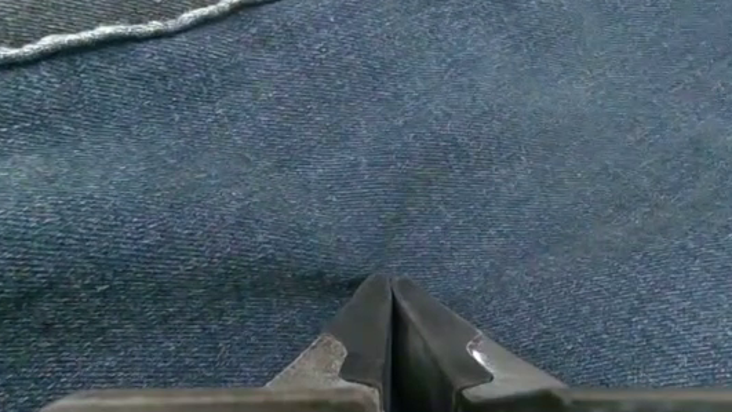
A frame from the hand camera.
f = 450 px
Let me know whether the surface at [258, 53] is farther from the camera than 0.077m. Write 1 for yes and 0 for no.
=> 1
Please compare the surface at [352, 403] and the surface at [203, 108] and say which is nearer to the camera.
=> surface at [352, 403]
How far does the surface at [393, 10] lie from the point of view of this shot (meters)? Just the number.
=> 0.138
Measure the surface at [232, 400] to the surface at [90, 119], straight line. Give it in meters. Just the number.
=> 0.096
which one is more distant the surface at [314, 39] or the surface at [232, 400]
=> surface at [314, 39]
